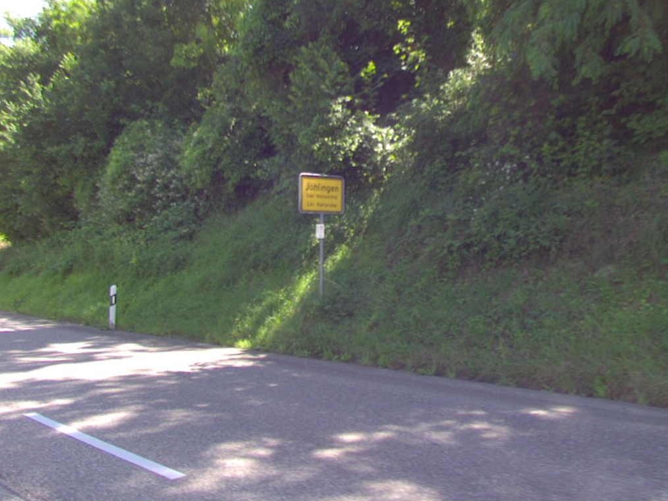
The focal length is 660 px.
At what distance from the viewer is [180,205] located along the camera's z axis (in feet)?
62.9

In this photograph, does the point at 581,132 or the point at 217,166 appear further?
the point at 217,166

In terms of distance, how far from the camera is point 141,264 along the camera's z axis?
19.4 meters

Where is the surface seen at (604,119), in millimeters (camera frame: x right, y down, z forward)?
(4432, -2078, 10815)

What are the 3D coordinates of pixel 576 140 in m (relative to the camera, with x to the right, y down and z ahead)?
(4.24, -1.87, 11.52)

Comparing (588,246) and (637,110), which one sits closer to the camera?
(588,246)

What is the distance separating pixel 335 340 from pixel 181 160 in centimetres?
1304

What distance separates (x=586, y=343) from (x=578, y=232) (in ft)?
7.06

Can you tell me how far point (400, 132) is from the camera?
555 inches

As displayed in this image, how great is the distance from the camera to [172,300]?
15.8 m

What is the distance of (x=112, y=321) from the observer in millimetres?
15834

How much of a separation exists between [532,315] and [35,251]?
81.1 feet

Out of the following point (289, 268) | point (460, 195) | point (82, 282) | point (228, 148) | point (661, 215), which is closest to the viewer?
point (661, 215)

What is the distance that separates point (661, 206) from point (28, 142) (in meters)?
25.5

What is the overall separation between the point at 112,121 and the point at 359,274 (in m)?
18.8

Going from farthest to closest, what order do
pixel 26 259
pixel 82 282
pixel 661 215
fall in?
pixel 26 259 > pixel 82 282 > pixel 661 215

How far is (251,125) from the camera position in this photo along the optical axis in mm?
20131

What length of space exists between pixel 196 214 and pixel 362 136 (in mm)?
8532

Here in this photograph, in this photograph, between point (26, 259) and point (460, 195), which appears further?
point (26, 259)

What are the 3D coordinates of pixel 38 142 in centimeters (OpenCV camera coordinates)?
(-1262, -445, 2832)

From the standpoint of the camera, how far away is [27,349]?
38.6ft

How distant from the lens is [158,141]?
23114 millimetres

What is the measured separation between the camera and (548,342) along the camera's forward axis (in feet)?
27.9
